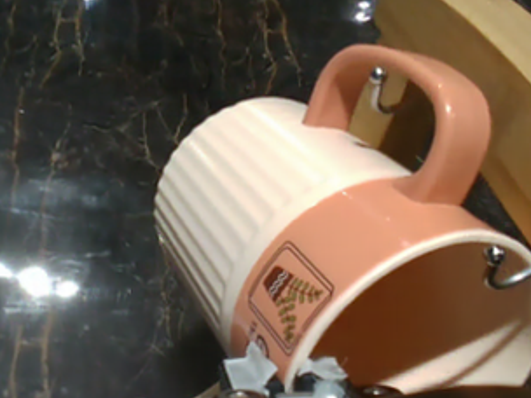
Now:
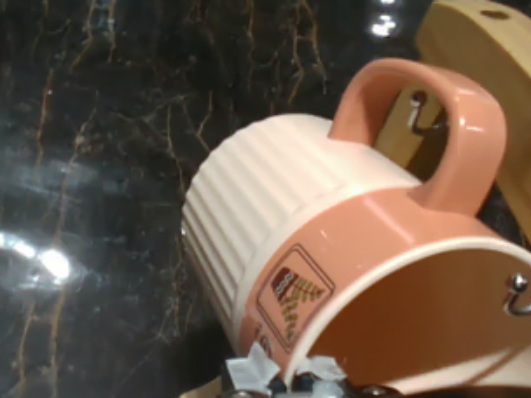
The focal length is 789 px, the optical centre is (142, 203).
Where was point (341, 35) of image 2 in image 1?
[312, 26]
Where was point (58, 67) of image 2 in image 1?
[28, 85]
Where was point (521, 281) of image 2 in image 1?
[498, 253]
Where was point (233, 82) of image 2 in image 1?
[206, 83]
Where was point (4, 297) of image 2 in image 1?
out of view
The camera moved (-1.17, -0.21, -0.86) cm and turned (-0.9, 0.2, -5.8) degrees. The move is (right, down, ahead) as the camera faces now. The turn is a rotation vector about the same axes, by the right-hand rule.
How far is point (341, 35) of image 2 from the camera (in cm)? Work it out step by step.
Match in image 1: (312, 26)
Lens distortion: small
Corrected for the turn = (312, 26) rotated by (0.9, -0.2, 5.8) degrees = (327, 31)
Disparity in x = 327 - 341 = -14 px
Pixels from centre = 327 - 142 = 185 px
Depth = (focal length × move right - pixels from centre × move ahead) / disparity = (789 × (-1.17) - 185 × (-0.86)) / (-14) = (-923.13 - (-159.1)) / (-14) = -764.03 / (-14) = 54.6 cm
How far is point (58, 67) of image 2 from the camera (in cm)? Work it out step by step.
Match in image 1: (28, 85)
Lens distortion: small
Corrected for the turn = (28, 85) rotated by (0.9, -0.2, 5.8) degrees = (38, 61)
Disparity in x = 38 - 58 = -20 px
Pixels from centre = 38 - 142 = -104 px
Depth = (focal length × move right - pixels from centre × move ahead) / disparity = (789 × (-1.17) - (-104) × (-0.86)) / (-20) = (-923.13 - 89.44) / (-20) = -1012.57 / (-20) = 50.6 cm
